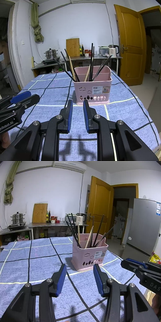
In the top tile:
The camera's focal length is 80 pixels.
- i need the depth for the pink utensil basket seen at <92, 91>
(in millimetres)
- roughly 286 millimetres
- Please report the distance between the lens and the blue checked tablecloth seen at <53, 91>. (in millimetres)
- roughly 432 millimetres
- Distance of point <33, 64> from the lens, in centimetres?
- roughly 135.5 centimetres
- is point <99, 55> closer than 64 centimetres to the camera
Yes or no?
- no
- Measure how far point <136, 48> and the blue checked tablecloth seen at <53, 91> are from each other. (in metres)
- roughly 1.811 metres
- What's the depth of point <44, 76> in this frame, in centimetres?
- roughly 69.1 centimetres
